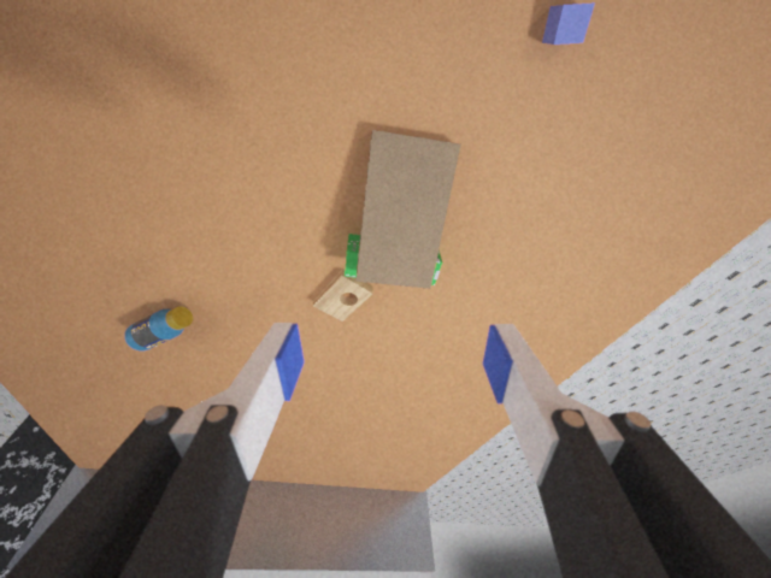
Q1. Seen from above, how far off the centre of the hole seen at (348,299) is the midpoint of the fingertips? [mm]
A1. 197 mm

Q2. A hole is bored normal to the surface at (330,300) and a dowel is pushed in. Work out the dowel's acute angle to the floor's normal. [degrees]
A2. 1°

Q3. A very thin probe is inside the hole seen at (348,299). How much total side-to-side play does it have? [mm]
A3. 25 mm

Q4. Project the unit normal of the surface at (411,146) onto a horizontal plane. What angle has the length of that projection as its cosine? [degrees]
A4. 72°

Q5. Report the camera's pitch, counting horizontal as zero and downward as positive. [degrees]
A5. 49°

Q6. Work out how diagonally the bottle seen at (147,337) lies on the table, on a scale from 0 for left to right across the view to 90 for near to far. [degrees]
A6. 28°

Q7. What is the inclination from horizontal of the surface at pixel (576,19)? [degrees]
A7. 0°

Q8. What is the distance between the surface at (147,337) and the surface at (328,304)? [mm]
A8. 250 mm

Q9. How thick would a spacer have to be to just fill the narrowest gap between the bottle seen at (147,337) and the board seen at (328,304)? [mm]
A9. 174 mm

